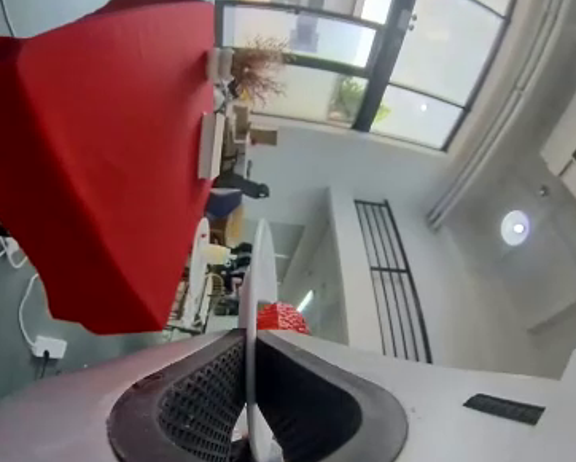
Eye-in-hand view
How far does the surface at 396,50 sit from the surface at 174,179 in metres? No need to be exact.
Roughly 4.1 metres.

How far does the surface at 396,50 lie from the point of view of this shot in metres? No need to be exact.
Roughly 3.1 metres.

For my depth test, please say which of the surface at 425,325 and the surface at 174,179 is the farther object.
The surface at 425,325.

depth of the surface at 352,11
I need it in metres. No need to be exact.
Roughly 2.7 metres.

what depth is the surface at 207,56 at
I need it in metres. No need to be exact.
Roughly 0.6 metres.

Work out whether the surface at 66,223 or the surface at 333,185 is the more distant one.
The surface at 333,185.

